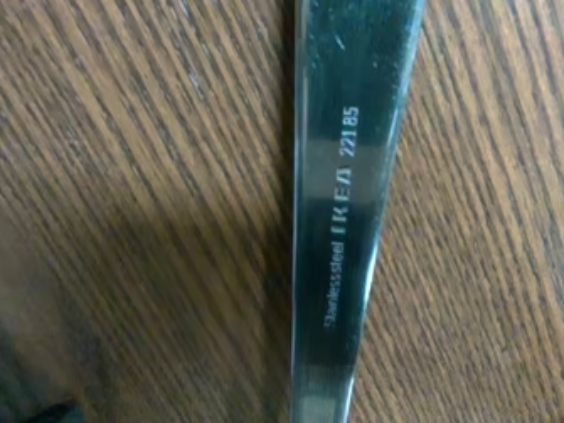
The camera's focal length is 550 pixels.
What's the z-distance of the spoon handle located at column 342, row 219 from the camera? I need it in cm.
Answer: It's 8.0 centimeters away.
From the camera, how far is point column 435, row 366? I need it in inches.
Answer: It's roughly 3.5 inches from the lens.
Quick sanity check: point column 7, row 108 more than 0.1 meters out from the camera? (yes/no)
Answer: No.
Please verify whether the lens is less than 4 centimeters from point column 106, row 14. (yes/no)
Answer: No.
